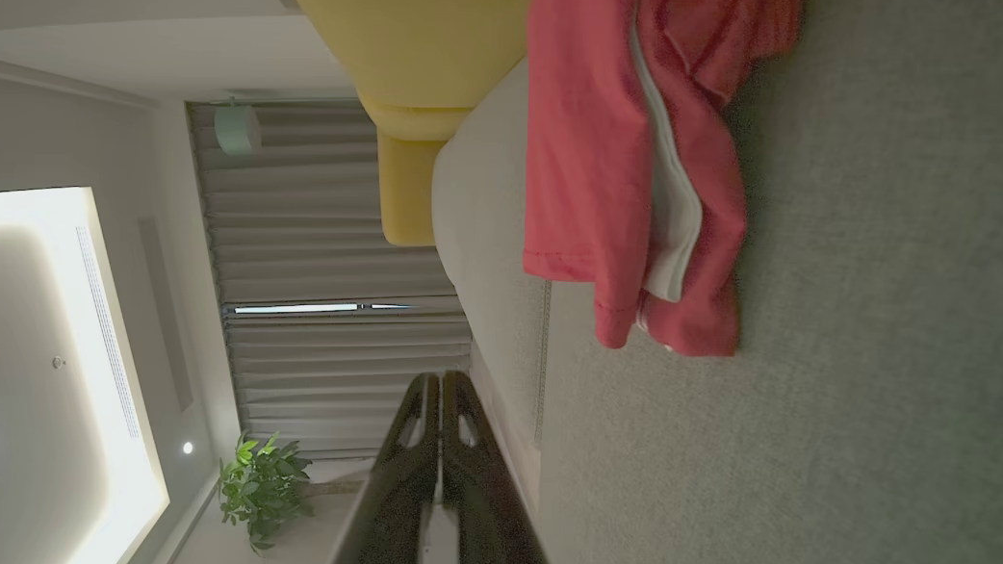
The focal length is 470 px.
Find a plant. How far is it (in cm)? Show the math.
Location: (262, 477)
Edges: (222, 520), (303, 458)
Size in the image = √((303 − 222)² + (520 − 458)²) = 102 px
Real size ≈ 74.1 cm
Distance from the camera = focal length × real size / size in the image = 470 × 74.1 / 102 = 341.4 cm
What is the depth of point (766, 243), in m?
0.150
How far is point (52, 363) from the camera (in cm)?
234.4
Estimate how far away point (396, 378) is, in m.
4.068
